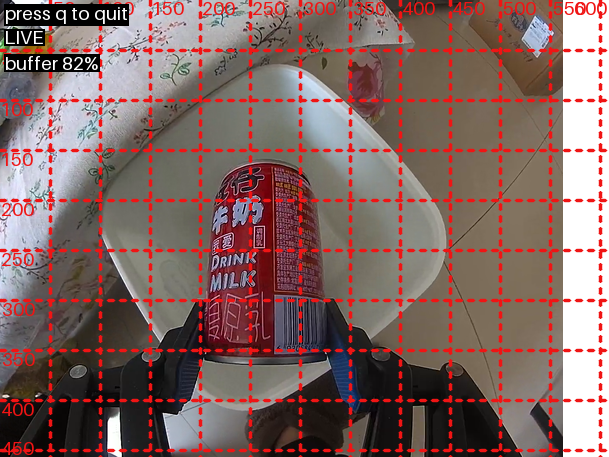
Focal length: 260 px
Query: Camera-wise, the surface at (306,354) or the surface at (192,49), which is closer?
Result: The surface at (306,354).
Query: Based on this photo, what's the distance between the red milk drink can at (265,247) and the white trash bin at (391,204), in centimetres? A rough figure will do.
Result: 14 cm.
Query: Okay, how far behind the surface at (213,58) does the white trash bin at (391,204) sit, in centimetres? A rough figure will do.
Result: 5 cm.
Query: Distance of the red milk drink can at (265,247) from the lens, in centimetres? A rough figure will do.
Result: 9 cm.
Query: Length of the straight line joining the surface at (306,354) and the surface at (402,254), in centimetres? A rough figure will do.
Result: 15 cm.
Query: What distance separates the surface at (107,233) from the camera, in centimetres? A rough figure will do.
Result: 18 cm.
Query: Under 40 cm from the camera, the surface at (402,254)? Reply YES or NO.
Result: YES.
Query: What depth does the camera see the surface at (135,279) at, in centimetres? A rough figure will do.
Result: 18 cm.
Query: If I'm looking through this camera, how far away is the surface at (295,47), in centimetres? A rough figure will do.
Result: 18 cm.
